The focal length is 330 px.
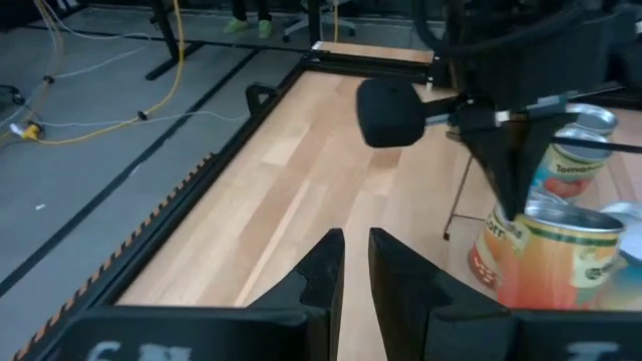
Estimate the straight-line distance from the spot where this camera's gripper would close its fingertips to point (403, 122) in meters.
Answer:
0.12

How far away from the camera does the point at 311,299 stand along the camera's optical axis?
0.06 m

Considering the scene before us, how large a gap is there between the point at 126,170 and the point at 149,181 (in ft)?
0.62

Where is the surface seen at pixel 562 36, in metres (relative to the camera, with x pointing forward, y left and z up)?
(0.144, -0.107, 0.066)

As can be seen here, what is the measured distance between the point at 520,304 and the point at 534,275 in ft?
0.10

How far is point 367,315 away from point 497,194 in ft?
0.73

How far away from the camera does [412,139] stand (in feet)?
0.71

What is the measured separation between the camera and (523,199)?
228 millimetres

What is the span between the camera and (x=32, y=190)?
1856mm

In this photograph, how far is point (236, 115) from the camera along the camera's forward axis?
2280mm

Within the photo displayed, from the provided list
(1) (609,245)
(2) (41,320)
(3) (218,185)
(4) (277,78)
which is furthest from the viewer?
(4) (277,78)

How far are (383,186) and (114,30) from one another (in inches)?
166.34

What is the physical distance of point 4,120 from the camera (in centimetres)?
239.2

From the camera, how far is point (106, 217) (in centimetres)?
168.3

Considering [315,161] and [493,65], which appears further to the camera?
[315,161]

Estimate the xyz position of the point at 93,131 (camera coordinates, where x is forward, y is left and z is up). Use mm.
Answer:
(2231, 1597, 359)

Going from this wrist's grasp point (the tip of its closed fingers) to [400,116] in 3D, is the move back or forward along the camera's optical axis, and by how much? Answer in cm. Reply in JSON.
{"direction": "forward", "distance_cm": 10.4}

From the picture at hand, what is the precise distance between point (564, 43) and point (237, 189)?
1.565 feet

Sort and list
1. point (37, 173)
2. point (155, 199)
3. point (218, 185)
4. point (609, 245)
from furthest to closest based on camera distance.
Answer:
point (37, 173), point (155, 199), point (218, 185), point (609, 245)

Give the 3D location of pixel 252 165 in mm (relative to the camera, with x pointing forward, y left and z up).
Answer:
(582, 128, 32)

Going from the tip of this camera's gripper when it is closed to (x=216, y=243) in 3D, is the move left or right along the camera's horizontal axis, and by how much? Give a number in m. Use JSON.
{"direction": "left", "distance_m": 0.165}

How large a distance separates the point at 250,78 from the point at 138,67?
1.11 m

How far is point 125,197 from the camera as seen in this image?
1777mm

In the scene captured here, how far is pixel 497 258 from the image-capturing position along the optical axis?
0.32 metres

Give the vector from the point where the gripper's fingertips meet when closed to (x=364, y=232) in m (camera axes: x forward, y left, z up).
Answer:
(0.357, -0.048, -0.051)

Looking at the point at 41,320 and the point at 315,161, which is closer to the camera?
the point at 315,161

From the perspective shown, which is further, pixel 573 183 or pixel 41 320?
pixel 41 320
